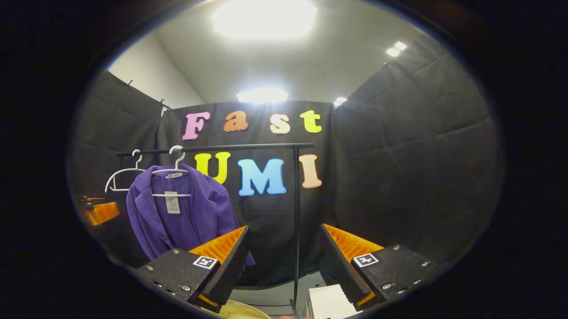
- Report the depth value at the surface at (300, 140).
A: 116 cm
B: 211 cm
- A
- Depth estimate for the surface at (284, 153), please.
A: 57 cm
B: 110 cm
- B
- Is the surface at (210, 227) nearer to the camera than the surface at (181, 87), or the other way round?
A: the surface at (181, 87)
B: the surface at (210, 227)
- B
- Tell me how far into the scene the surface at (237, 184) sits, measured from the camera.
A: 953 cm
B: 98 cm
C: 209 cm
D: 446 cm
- B
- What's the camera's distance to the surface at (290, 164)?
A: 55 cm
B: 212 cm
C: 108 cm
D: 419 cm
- C
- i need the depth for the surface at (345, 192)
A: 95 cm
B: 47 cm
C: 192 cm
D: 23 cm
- A
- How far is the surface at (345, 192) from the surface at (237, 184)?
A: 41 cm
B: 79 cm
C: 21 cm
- B
